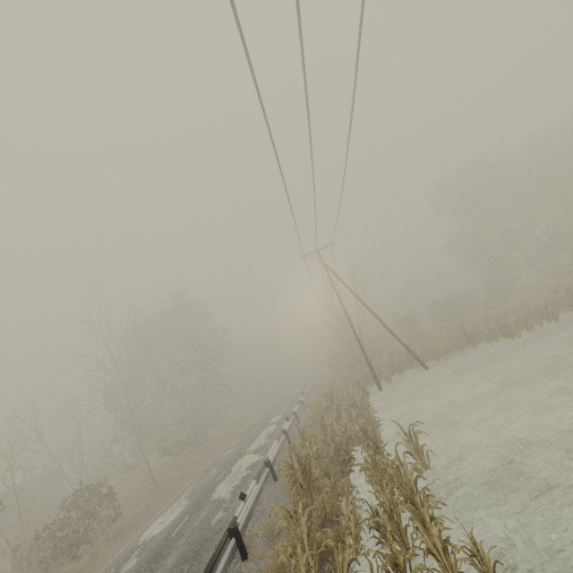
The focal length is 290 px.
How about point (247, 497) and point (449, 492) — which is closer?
point (449, 492)

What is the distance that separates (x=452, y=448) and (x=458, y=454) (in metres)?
0.55

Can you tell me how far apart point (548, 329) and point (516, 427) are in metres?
11.2

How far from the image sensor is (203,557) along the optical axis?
9273 mm

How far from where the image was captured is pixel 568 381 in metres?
10.8

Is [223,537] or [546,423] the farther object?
[546,423]

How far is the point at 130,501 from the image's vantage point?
23.8 m

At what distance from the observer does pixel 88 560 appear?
13.9m

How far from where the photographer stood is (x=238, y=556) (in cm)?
874

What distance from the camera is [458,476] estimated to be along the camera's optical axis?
8.62 meters

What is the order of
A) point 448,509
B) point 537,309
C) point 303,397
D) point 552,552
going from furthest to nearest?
point 303,397
point 537,309
point 448,509
point 552,552

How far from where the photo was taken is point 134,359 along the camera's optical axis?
31.3m

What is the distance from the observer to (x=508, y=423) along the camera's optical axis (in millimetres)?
10094

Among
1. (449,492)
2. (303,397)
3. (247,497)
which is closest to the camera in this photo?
(449,492)

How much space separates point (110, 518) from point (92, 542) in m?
3.60

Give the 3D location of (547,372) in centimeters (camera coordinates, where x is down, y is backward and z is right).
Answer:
(368, -1234, 1124)

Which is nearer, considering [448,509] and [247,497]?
[448,509]
